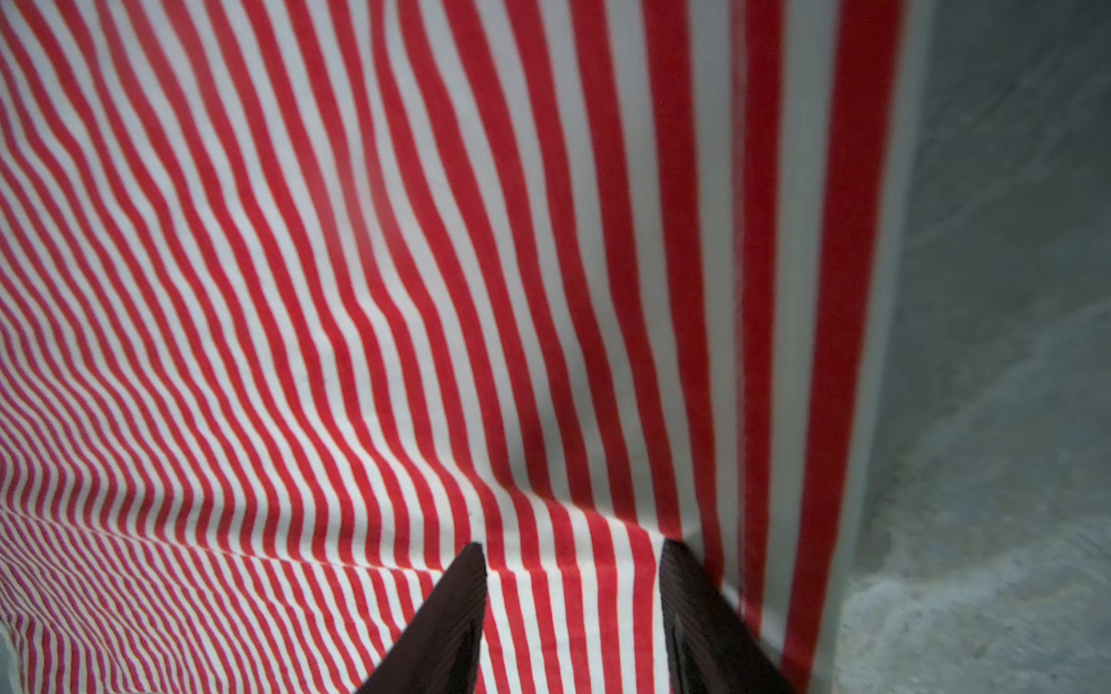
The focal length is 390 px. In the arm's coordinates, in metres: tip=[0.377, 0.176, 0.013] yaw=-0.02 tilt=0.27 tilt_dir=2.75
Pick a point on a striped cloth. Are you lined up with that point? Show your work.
Striped cloth: pixel (437, 276)
Going straight down, the gripper lands at: (573, 537)
Offset right in the image: about -0.030 m
Offset up in the image: about 0.063 m
Image right, in the arm's axes = (cos(yaw), sin(yaw)) = (cos(-0.02), sin(-0.02)) = (1.000, -0.020)
Image up, in the arm's axes = (-sin(yaw), cos(yaw)) = (0.020, 1.000)
Move = offset right * image right + offset up * image up = -0.030 * (1.000, -0.020) + 0.063 * (0.020, 1.000) = (-0.029, 0.064) m
Target = tip + move = (0.377, 0.176) + (-0.029, 0.064) = (0.348, 0.240) m
Distance to move = sqrt((-0.029)^2 + 0.064^2) = 0.070 m
Lined up (within 0.02 m)? 0.070 >= 0.02, so no
